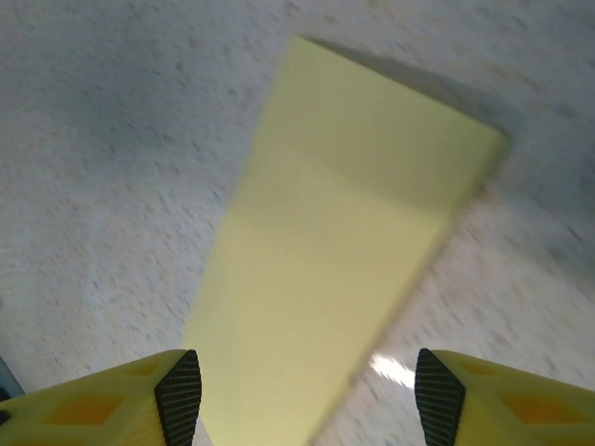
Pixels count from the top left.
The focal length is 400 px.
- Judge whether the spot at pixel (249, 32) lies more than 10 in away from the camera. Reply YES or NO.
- NO
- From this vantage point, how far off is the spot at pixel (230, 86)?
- 18.7 cm
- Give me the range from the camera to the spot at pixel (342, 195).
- 15.5 cm
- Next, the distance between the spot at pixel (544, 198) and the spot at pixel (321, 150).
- 7.9 cm
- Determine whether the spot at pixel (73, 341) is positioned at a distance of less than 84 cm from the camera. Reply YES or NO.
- YES
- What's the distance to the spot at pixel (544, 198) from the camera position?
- 11.2 cm
